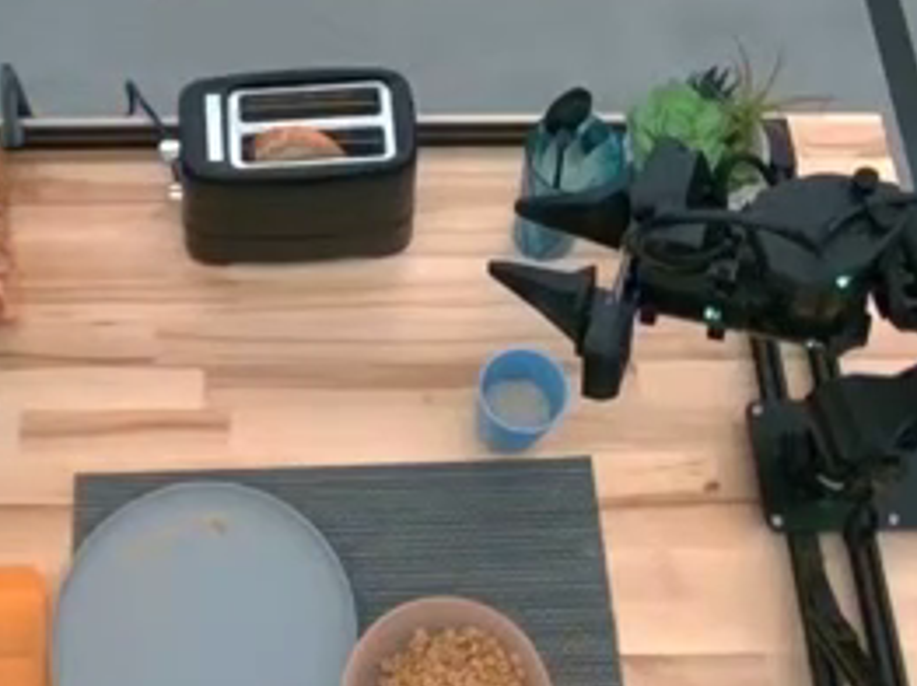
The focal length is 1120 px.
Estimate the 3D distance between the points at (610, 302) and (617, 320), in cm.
1.3
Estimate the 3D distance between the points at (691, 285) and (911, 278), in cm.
11.4
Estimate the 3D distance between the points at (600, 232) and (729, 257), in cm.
10.4
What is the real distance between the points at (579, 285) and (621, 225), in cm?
8.8
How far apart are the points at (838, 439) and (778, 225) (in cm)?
41.5
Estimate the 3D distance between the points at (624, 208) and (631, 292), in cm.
6.9
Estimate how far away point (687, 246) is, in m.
0.603
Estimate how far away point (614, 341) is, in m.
0.621
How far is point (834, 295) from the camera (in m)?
0.585
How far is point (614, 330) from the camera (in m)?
0.625
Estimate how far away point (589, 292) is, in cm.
65.5
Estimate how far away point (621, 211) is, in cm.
71.3
